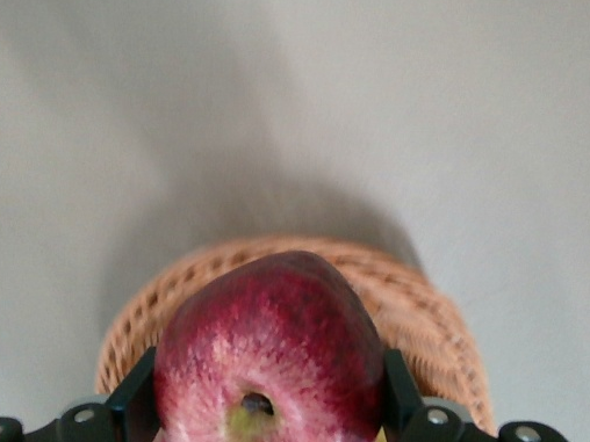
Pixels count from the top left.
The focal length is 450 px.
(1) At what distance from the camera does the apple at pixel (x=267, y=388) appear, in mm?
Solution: 120
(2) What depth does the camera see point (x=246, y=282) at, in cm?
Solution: 13.0
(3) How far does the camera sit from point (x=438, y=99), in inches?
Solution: 11.0
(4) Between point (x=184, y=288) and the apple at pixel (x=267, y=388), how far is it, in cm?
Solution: 14.0
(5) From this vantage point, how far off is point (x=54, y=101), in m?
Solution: 0.280
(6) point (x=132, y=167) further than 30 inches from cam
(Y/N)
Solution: N.
